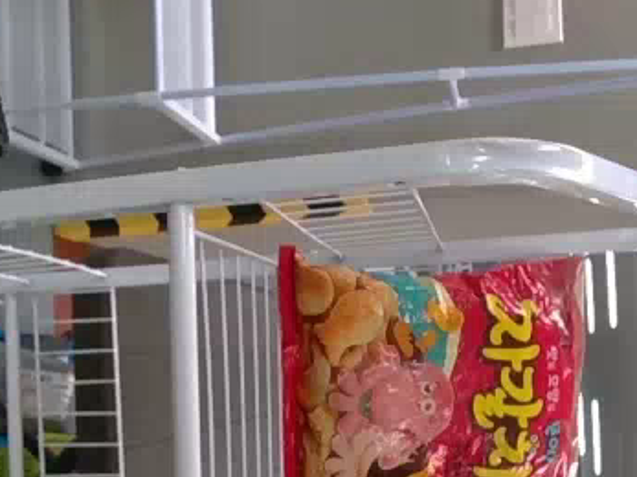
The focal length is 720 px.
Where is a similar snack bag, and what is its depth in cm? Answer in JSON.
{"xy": [432, 382], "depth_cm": 45.3}
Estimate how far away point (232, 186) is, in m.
0.31
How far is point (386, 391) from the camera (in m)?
0.45
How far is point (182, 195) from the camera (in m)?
0.31
